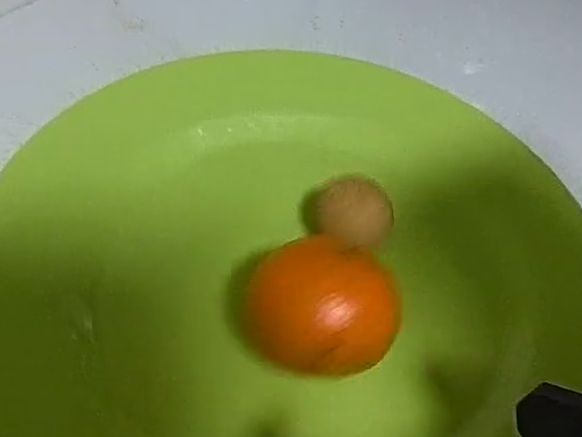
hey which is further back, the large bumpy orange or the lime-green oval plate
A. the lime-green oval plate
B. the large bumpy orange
A

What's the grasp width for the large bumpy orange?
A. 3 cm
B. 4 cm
B

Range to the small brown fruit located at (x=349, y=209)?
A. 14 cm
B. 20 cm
B

